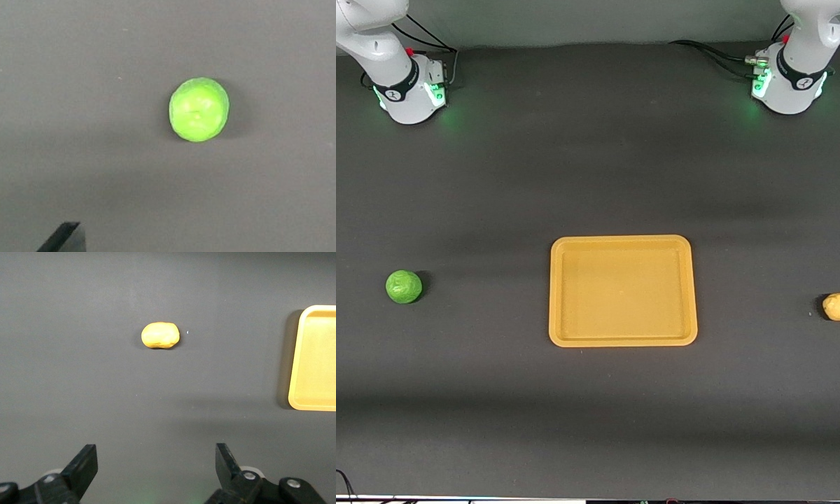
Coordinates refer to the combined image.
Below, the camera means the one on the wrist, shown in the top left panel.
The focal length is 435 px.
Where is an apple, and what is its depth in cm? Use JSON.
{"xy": [198, 110], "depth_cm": 49.8}
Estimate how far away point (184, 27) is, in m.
0.56
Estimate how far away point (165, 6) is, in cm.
55.1
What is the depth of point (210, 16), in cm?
55.4
